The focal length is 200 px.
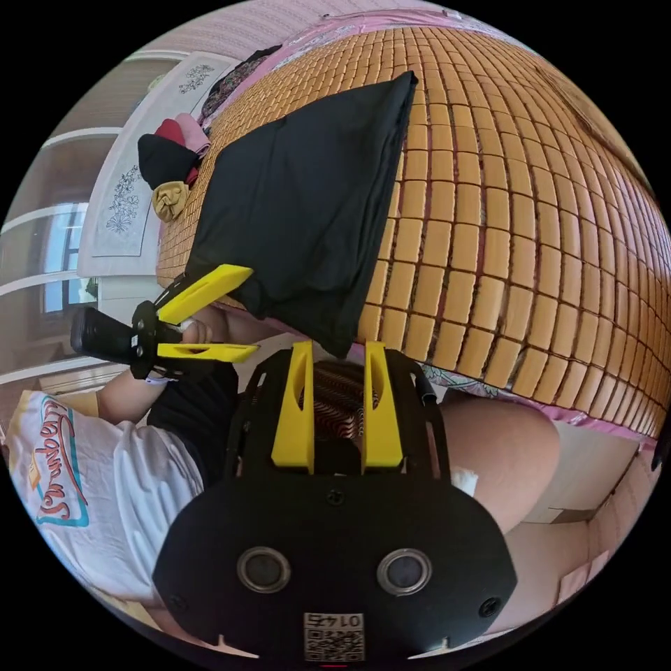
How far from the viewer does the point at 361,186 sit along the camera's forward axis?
0.140m

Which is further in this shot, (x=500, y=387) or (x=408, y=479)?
(x=500, y=387)

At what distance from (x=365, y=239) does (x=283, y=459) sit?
15.8 cm

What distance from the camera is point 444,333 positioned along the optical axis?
0.132m

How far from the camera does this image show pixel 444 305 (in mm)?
128

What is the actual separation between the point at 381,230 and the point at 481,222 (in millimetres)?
79

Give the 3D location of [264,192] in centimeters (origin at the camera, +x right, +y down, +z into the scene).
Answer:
(-9.6, -19.7, 20.4)

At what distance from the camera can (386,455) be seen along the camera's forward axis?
0.192 ft

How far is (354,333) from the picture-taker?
16.9 centimetres

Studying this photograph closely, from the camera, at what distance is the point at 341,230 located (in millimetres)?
157

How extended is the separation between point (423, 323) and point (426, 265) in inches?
1.71

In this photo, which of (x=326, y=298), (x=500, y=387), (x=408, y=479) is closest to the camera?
(x=408, y=479)

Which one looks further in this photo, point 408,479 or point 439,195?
point 439,195

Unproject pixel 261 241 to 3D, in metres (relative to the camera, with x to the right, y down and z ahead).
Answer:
(-0.094, -0.124, 0.214)

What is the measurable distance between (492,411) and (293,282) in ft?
0.765

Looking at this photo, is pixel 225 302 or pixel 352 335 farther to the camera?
pixel 225 302

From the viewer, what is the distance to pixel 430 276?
13.1 cm

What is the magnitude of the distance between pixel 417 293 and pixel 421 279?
0.011 meters

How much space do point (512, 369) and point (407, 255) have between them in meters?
0.118

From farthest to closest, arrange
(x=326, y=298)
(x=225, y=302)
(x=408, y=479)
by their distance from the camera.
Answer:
(x=225, y=302) > (x=326, y=298) > (x=408, y=479)

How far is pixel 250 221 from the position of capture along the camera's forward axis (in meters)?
0.222

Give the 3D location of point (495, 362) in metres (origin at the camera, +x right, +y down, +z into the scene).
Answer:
(0.115, 0.015, 0.114)

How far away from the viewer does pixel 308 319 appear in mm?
194
